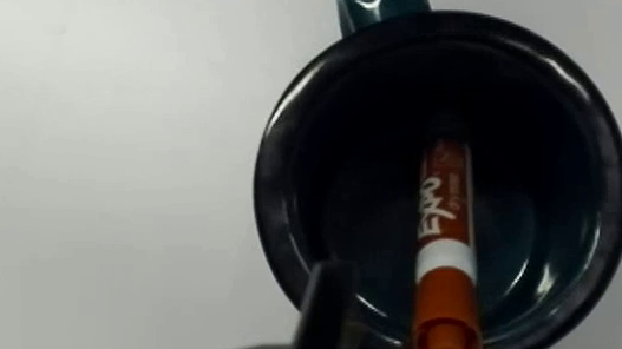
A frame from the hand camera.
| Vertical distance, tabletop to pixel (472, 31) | 9.2 cm |
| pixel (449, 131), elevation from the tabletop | 3.6 cm |
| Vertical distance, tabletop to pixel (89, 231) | 0.0 cm |
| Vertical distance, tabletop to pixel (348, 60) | 9.2 cm |
